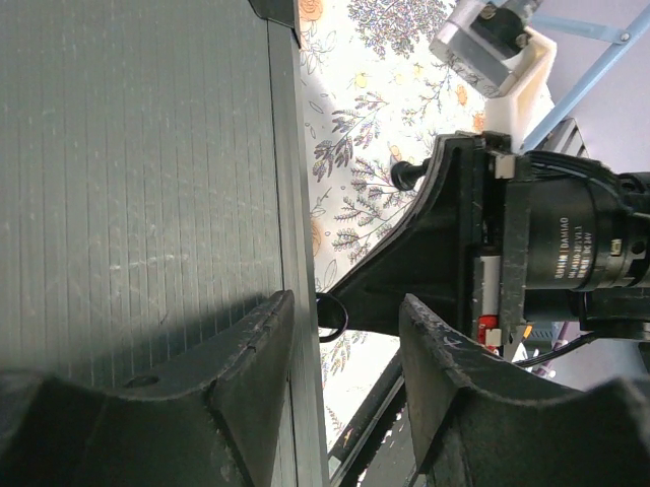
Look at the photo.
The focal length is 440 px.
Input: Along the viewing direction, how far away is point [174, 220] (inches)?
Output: 5.2
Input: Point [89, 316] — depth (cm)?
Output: 11.6
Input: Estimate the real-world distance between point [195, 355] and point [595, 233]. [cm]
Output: 17.6
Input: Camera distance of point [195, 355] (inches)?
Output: 3.6
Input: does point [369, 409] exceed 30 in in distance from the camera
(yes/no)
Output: No.
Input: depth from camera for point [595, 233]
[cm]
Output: 18.5
